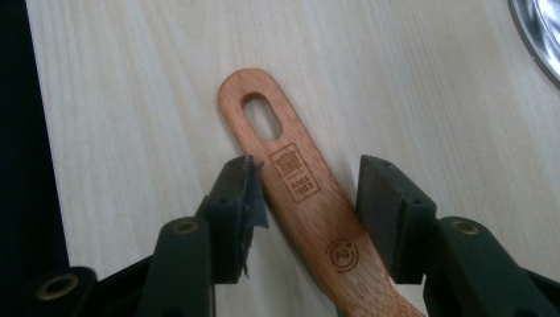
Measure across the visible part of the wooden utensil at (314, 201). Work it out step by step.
True size ≈ 2.5 cm
Endpoints: (280, 223), (338, 187)
Size in the image = √((338 − 280)² + (223 − 187)²) = 68 px
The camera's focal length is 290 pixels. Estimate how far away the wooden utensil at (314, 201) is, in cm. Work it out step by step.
Depth = focal length × true size / size in the image = 290 × 2.5 / 68 = 10.7 cm
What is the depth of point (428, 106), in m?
0.120
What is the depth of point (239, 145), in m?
0.113
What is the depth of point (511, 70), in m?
0.125
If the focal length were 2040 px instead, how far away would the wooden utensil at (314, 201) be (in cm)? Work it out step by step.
Depth = focal length × true size / size in the image = 2040 × 2.5 / 68 = 75.0 cm
